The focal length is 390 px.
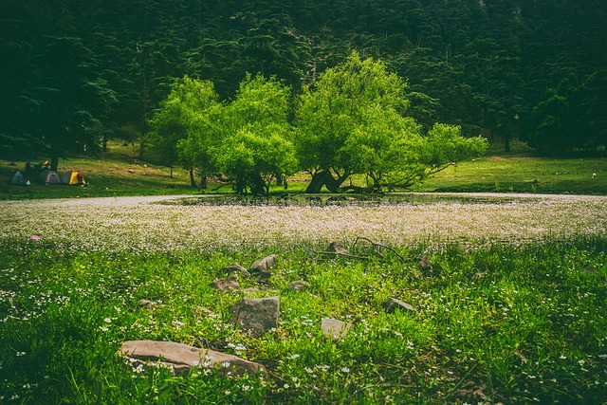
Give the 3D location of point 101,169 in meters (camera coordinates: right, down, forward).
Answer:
(-29.85, -4.92, 57.88)

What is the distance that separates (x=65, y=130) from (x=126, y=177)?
1085 cm

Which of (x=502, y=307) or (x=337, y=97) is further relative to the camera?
(x=337, y=97)

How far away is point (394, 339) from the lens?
5.36 metres

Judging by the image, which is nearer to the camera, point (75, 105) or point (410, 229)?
point (410, 229)

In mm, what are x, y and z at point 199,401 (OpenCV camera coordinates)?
(-983, 1884, 3697)

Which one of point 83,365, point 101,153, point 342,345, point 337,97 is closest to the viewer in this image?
point 83,365

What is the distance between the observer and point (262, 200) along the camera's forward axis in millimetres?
34875

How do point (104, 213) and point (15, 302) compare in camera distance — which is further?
point (104, 213)

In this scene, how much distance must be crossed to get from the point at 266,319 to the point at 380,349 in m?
1.70

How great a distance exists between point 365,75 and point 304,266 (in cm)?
4100

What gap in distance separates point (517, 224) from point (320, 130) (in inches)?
1053

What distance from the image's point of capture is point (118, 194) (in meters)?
41.8

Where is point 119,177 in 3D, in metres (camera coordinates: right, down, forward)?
(-25.86, -3.47, 55.06)

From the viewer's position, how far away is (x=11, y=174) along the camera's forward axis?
4362 cm

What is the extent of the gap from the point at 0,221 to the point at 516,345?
21.8 meters

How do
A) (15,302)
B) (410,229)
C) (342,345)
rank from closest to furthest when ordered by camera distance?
(342,345), (15,302), (410,229)

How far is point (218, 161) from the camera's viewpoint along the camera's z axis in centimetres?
3800

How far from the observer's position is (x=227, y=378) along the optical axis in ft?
13.3

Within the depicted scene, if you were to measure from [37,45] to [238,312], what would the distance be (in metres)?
75.6

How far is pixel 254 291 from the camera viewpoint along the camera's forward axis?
7.57 metres

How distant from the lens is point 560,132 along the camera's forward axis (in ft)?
259

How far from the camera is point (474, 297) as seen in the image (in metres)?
7.18
